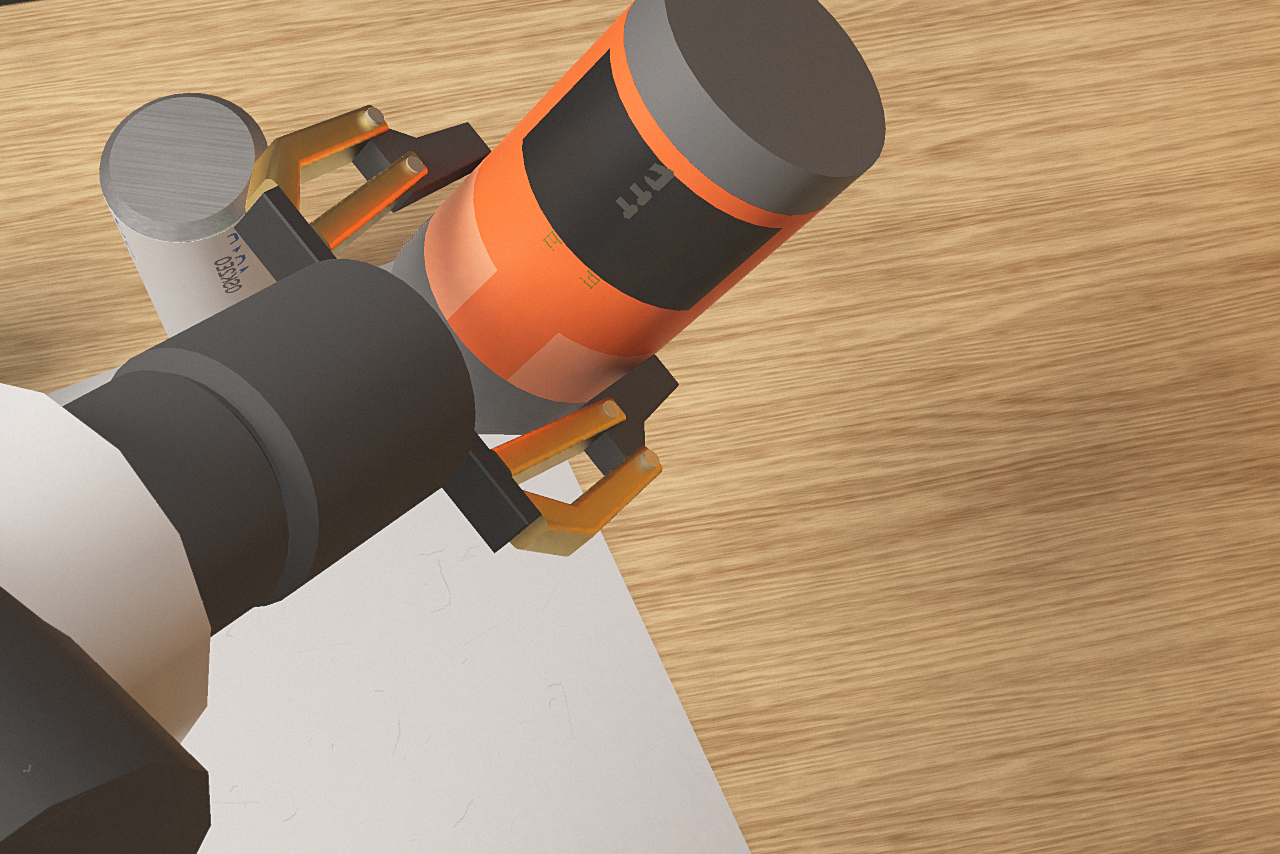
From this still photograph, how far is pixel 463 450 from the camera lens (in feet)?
1.478

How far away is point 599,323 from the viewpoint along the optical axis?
49.4 centimetres

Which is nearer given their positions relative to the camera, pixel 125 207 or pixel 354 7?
pixel 125 207

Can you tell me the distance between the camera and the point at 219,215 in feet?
2.110

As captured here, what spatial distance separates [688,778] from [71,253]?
0.305m

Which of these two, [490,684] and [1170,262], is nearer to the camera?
[490,684]

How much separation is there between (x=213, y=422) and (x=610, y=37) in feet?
0.453

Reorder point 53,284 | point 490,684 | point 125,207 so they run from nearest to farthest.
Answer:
1. point 125,207
2. point 490,684
3. point 53,284

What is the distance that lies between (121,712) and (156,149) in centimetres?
36.1

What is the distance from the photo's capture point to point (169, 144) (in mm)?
652

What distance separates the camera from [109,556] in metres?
0.350

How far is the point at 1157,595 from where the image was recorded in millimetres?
739

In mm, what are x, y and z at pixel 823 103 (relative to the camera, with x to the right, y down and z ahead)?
(41, -73, 473)

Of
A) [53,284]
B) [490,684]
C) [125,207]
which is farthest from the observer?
[53,284]

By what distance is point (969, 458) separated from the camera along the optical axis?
75.9cm

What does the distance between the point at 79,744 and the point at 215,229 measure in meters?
0.360

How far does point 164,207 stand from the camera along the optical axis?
64.3 cm

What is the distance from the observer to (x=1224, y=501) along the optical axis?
75.3 centimetres

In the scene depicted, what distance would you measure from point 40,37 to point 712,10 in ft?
1.455

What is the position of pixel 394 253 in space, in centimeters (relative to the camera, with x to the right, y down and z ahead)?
(-9.2, -6.5, 78.9)

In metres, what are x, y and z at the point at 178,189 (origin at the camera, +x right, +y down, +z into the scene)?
(-0.142, -0.073, 0.645)

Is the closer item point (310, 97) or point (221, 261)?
point (221, 261)

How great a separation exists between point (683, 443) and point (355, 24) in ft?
0.722
